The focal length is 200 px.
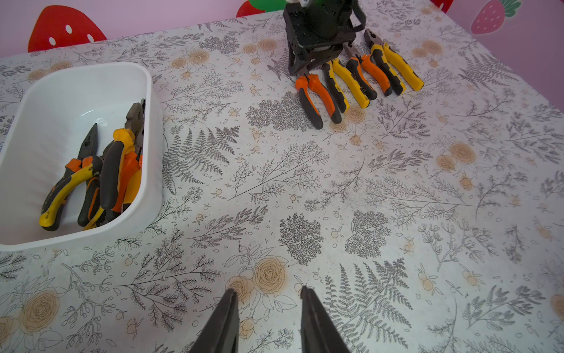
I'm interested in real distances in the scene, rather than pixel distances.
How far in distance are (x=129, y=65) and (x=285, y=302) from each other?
1.187 feet

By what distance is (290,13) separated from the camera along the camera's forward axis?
0.265 metres

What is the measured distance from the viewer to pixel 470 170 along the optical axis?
28.5 cm

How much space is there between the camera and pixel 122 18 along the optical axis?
0.404 m

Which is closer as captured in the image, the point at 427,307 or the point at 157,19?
the point at 427,307

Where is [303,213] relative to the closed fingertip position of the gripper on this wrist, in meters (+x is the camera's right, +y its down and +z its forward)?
(0.036, -0.013, 0.163)

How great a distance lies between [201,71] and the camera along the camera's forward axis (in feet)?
1.185

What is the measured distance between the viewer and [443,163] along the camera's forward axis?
0.289 meters

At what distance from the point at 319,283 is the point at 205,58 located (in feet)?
1.336

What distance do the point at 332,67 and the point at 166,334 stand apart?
436mm

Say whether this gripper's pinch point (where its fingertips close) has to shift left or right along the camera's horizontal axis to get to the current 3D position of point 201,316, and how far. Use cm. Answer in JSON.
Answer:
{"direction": "left", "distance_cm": 8.0}

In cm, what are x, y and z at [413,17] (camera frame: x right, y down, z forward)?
(31.7, -35.5, 45.2)

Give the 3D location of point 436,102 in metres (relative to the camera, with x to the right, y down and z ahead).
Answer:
(0.277, -0.129, 0.338)

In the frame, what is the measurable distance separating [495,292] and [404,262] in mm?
101

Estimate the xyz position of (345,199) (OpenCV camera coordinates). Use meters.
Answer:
(0.095, 0.021, 0.266)

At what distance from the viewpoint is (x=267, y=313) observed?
21.5 centimetres

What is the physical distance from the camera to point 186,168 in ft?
0.925

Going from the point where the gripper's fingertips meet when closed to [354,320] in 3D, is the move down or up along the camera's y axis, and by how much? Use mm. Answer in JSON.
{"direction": "down", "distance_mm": 89}

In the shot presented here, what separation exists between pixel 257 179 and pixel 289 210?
0.061 meters

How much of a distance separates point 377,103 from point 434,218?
18.9cm

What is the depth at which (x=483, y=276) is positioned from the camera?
0.759 feet

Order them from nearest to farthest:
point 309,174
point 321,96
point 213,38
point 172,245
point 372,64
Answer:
point 172,245 → point 309,174 → point 321,96 → point 372,64 → point 213,38

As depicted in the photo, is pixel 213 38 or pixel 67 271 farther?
pixel 213 38

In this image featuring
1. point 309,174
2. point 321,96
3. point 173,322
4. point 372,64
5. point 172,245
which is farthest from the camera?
point 372,64

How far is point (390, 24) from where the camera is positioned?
0.441 metres

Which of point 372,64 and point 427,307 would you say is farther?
point 372,64

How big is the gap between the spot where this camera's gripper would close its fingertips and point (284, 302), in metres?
0.145
